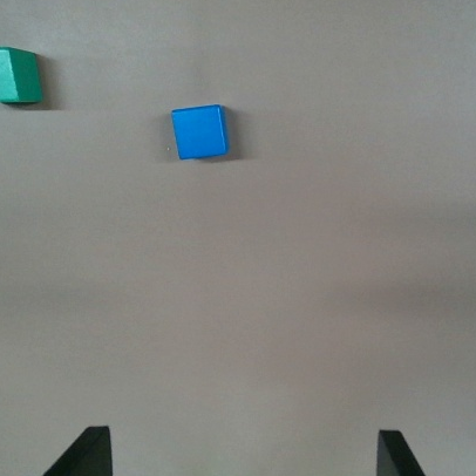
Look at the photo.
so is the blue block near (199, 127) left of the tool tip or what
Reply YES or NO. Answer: YES
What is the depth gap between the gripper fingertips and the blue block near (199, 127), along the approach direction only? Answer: 0.306 meters in the pointing direction.
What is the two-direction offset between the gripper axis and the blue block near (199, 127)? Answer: It's 0.065 meters left and 0.172 meters up.
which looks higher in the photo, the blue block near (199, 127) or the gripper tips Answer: In the photo, the blue block near (199, 127) appears higher than the gripper tips.
